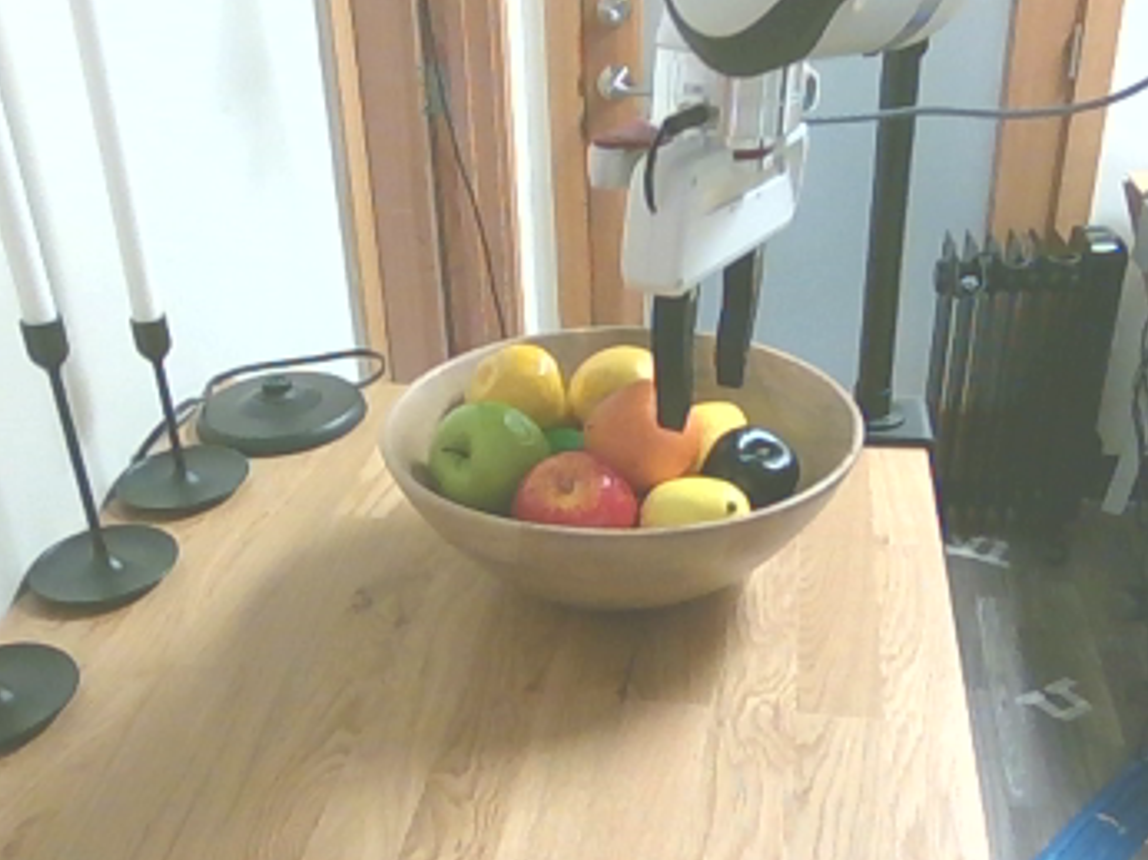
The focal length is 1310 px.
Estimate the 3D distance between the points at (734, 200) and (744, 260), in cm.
7.8
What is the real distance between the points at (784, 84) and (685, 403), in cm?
19.2
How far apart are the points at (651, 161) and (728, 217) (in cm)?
9.0
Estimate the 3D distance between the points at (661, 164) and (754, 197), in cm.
11.5
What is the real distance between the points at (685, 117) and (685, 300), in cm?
10.3
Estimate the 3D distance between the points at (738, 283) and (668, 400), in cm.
10.4
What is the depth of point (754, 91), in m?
0.726
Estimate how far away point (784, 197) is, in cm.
84.5
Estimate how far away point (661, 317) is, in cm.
77.9
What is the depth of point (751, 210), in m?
0.799
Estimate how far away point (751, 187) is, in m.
0.791
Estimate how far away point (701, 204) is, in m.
0.737
